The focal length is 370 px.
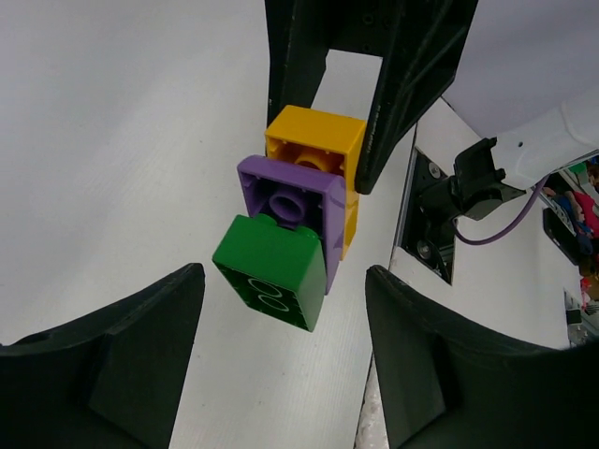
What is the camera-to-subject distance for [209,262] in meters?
0.350

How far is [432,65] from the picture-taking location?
0.141 metres

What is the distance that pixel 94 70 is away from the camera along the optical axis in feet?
1.120

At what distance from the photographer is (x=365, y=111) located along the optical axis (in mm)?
575

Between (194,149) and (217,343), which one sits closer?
(217,343)

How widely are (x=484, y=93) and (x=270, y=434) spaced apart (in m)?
0.705

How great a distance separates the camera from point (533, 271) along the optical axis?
0.741 metres

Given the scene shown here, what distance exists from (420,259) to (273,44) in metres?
0.453

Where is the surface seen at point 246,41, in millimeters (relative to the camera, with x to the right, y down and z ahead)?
(-64, -244, 471)

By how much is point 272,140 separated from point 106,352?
0.278 ft

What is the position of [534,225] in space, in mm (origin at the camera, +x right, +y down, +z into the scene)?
(538, -10, 814)

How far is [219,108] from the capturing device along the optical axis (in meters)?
0.413

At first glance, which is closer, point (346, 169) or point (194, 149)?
point (346, 169)

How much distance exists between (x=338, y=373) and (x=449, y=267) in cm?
28.2

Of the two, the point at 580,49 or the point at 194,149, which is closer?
the point at 194,149

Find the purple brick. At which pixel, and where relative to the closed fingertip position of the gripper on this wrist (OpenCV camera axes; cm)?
(292, 208), offset (0.4, -2.4, -2.6)

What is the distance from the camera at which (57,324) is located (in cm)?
26.7

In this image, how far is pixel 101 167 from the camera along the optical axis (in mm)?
319
